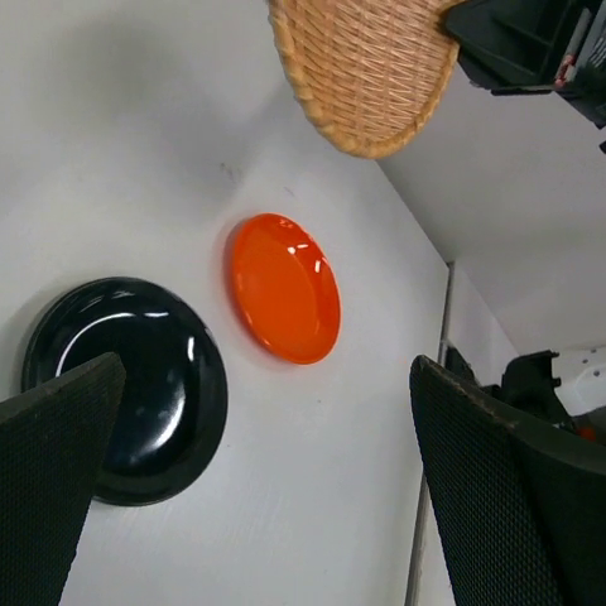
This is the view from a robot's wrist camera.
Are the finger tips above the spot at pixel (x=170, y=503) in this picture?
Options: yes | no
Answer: yes
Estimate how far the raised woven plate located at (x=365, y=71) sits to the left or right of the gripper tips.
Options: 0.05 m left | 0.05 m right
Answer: 0.05 m right
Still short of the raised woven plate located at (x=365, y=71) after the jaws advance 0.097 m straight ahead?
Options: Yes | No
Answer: Yes
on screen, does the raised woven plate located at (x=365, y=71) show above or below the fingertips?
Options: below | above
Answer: above
